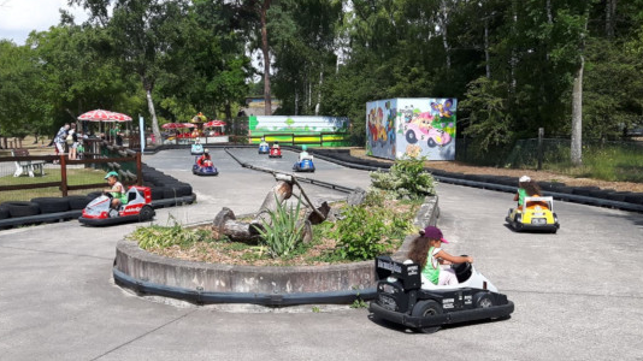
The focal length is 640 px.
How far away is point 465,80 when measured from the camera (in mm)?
43088

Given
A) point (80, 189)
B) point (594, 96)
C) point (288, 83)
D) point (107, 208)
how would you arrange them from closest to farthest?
point (107, 208) < point (80, 189) < point (594, 96) < point (288, 83)

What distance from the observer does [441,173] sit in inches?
1065

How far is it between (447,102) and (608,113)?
27.9ft

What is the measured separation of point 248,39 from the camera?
77521 mm

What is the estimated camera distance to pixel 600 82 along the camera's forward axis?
32.0 m

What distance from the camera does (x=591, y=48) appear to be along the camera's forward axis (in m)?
32.3

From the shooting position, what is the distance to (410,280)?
6883 mm

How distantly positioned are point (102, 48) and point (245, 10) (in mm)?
18086

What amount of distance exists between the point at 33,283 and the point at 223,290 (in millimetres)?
3197

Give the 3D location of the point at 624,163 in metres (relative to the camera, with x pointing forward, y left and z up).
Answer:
(25.29, -11.83, 0.67)

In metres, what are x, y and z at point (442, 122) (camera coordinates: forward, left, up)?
(36.79, -6.89, 3.32)

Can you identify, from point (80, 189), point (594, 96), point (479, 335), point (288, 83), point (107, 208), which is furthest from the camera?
point (288, 83)

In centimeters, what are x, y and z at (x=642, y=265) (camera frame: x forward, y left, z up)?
(1070, -533, -141)

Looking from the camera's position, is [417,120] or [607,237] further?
[417,120]

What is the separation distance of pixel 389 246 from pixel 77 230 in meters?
8.28

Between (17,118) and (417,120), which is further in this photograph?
(17,118)

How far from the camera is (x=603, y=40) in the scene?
1307 inches

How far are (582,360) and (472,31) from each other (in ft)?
122

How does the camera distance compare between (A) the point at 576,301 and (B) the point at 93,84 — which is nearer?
(A) the point at 576,301

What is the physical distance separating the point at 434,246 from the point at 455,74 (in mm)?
37936

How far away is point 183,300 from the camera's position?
26.8 feet

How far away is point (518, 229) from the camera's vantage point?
13.9 metres
